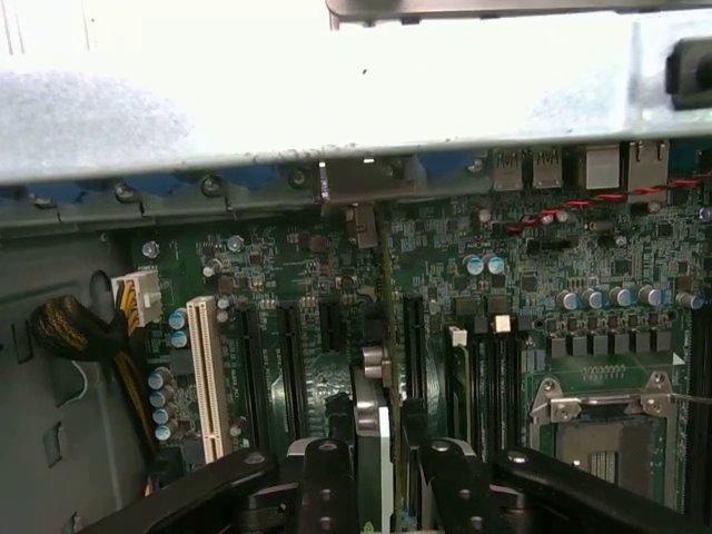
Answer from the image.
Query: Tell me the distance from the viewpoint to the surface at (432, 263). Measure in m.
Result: 0.214 m
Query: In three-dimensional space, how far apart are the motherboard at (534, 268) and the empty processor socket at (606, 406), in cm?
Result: 8.0 cm
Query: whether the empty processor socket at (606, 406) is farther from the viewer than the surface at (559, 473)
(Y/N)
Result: Y
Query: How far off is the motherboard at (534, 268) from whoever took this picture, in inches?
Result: 8.4 in
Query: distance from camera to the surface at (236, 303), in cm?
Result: 21.5 cm
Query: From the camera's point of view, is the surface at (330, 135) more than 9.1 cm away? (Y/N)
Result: N
